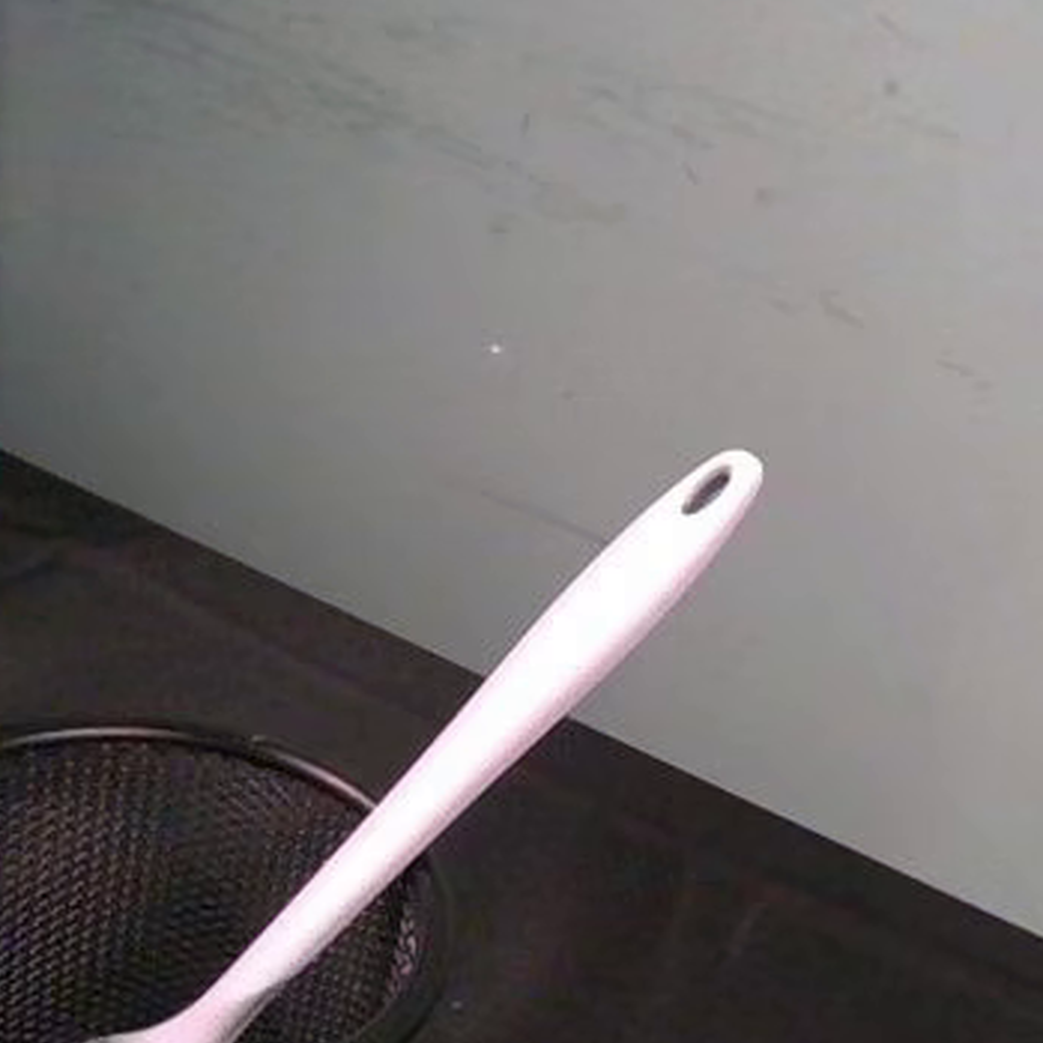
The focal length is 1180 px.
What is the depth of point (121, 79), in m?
0.748
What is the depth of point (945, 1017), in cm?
36.5
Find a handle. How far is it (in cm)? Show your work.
Location: (650, 566)
Edges: (217, 1026), (752, 455)
Apparent size = sqrt((752 - 217)^2 + (1026 - 455)^2) = 782 px
True size: about 12.7 cm
Depth = focal length * true size / apparent size = 1180 * 12.7 / 782 = 19.2 cm
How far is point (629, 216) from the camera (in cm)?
67.9
